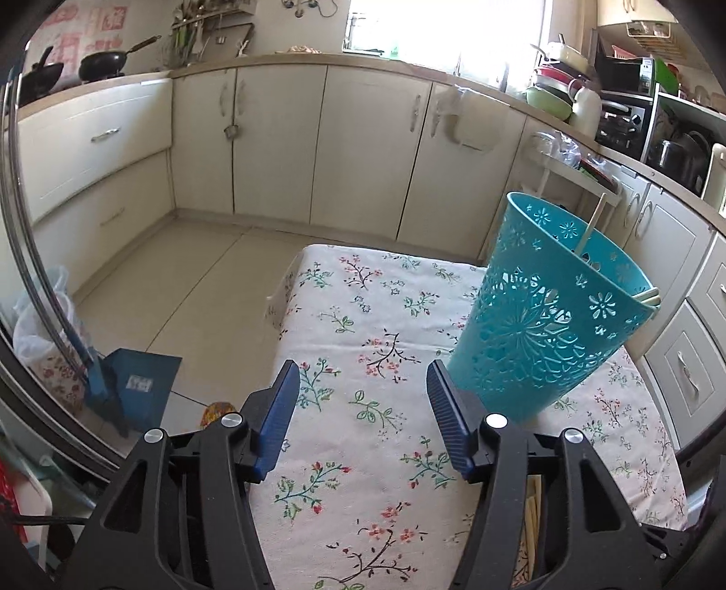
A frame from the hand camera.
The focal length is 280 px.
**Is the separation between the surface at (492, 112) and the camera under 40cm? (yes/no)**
No

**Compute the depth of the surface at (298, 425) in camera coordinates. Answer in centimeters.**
17.8

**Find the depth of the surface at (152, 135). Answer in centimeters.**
78.6

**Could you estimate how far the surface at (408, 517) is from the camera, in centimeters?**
13.8

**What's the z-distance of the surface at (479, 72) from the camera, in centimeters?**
102.7

